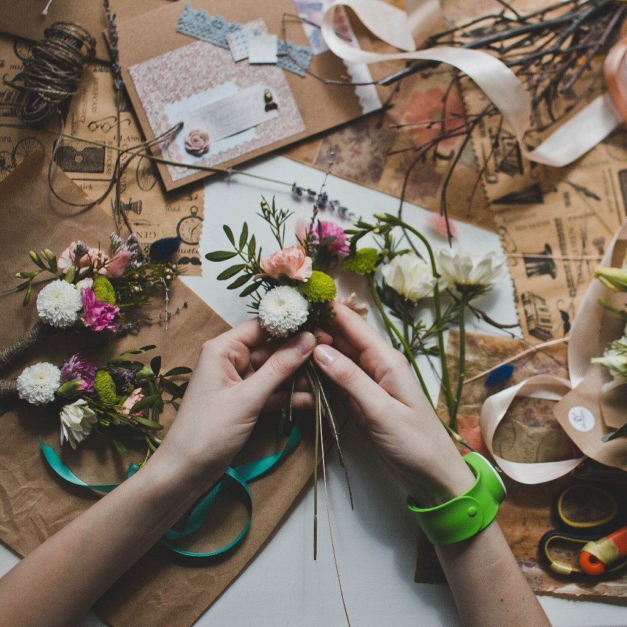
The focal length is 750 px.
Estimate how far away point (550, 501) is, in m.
0.598
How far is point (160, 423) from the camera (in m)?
0.572
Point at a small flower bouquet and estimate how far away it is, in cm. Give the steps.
Position in the image: (91, 288)
Endpoints: (0, 350), (176, 244)
Size in pixels = √((176 − 0)² + (350 − 244)²) = 205 px
Physical size ≈ 15.4 cm
Depth = focal length × physical size ÷ size in pixels = 750 × 15.4 ÷ 205 = 56.3 cm
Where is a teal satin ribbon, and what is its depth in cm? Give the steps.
Position in the image: (205, 501)
Endpoints: (53, 469), (293, 448)
Size in pixels = √((293 − 53)² + (469 − 448)²) = 241 px
Physical size ≈ 18.1 cm
Depth = focal length × physical size ÷ size in pixels = 750 × 18.1 ÷ 241 = 56.3 cm
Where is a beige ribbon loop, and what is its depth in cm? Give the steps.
Position in the image: (498, 413)
Endpoints: (521, 382), (529, 482)
Size in pixels = √((529 − 521)² + (482 − 382)²) = 100 px
Physical size ≈ 7.9 cm
Depth = focal length × physical size ÷ size in pixels = 750 × 7.9 ÷ 100 = 59.2 cm
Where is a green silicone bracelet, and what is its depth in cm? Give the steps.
Position in the image: (463, 507)
Endpoints: (428, 538), (498, 476)
Size in pixels = √((498 − 428)² + (538 − 476)²) = 94 px
Physical size ≈ 6.8 cm
Depth = focal length × physical size ÷ size in pixels = 750 × 6.8 ÷ 94 = 54.3 cm
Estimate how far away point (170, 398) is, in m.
0.579
